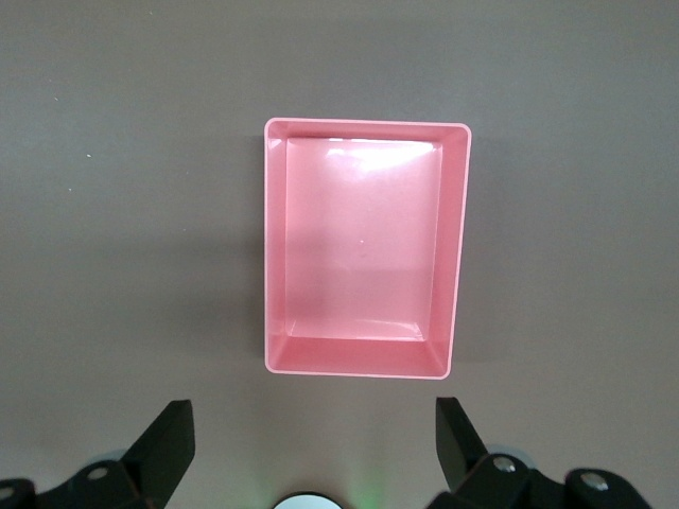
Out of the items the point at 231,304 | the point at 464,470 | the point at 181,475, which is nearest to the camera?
the point at 464,470

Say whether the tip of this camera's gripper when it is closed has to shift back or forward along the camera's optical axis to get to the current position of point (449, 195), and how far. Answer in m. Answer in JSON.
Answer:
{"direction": "forward", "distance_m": 0.378}

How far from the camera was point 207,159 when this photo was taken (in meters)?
0.58

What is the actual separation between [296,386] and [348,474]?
0.18 meters

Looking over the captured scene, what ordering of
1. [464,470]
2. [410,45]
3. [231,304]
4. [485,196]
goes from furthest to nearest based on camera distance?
1. [231,304]
2. [485,196]
3. [410,45]
4. [464,470]

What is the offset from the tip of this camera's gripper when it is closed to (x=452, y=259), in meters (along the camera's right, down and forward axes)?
(0.152, -0.056, 0.360)

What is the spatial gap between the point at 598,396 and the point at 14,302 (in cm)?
92.4

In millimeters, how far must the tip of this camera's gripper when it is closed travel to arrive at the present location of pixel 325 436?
550

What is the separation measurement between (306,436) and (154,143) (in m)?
0.51

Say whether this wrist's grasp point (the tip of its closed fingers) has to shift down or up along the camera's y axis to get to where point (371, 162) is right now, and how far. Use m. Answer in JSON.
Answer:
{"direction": "up", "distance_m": 0.191}

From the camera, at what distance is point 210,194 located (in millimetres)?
592

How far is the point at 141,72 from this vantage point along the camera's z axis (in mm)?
562

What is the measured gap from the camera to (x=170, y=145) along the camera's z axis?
58.0cm

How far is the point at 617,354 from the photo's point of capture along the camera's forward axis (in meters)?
0.62

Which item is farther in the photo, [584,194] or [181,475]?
[584,194]

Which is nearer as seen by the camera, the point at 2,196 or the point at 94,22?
the point at 94,22

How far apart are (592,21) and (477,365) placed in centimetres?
50.3

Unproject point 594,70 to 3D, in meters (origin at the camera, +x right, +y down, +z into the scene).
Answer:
(0.341, -0.250, 0.548)

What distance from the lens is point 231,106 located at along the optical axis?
0.57 metres

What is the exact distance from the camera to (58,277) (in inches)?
24.44

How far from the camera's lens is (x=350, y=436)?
0.66 metres

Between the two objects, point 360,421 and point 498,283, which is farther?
point 360,421

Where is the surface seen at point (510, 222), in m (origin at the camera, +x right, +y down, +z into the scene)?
(0.243, -0.049, 0.590)

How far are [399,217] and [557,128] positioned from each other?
0.817ft

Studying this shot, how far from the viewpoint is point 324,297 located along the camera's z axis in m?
0.62

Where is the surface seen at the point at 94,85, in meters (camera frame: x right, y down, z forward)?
(-0.344, -0.238, 0.566)

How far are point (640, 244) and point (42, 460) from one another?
100.8 cm
